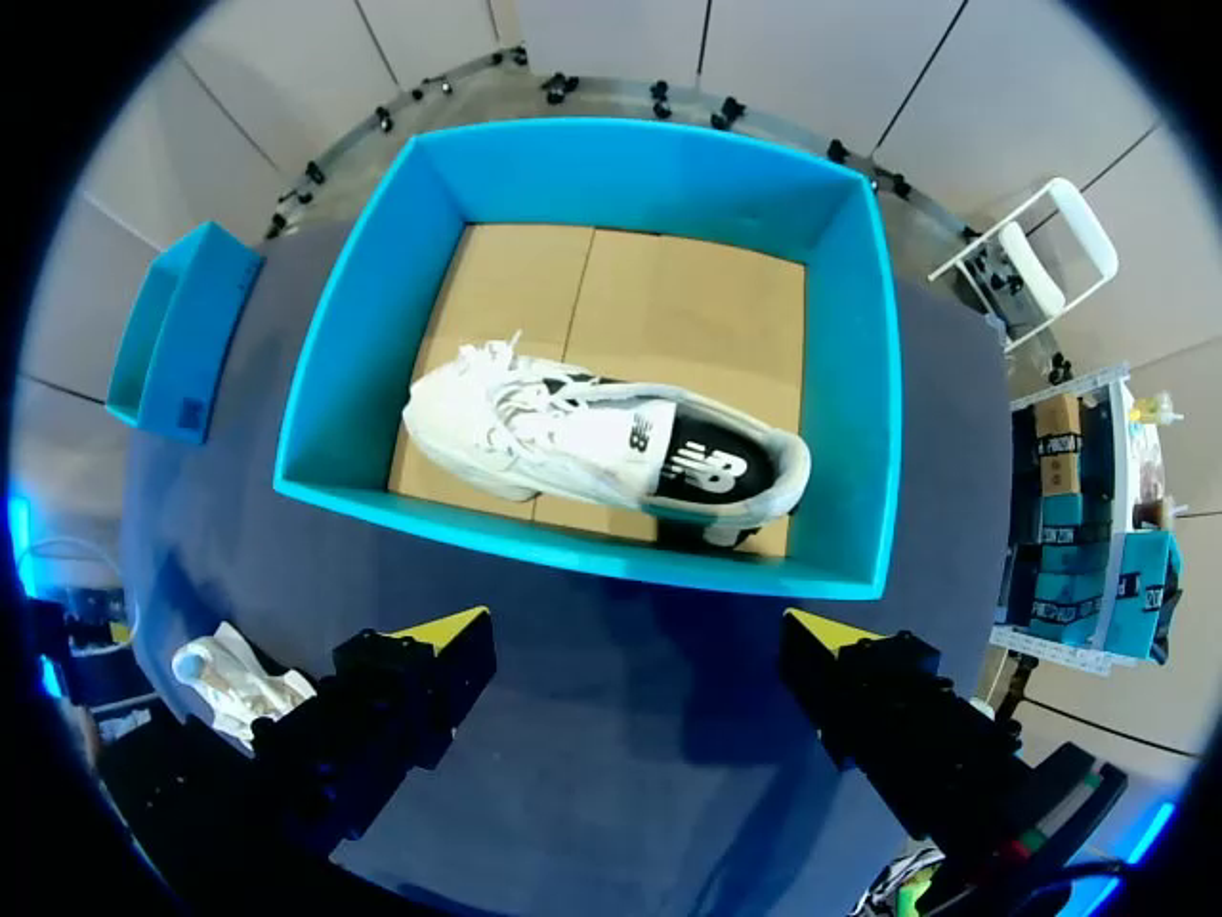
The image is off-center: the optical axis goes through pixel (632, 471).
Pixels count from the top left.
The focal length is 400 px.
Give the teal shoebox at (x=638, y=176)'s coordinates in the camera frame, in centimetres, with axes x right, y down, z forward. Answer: (0.0, -24.0, 26.7)
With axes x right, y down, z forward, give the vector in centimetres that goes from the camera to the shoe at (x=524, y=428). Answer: (-6.9, -2.5, 23.6)
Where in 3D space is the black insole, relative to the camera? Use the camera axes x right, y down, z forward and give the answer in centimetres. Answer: (5.3, -0.2, 27.8)
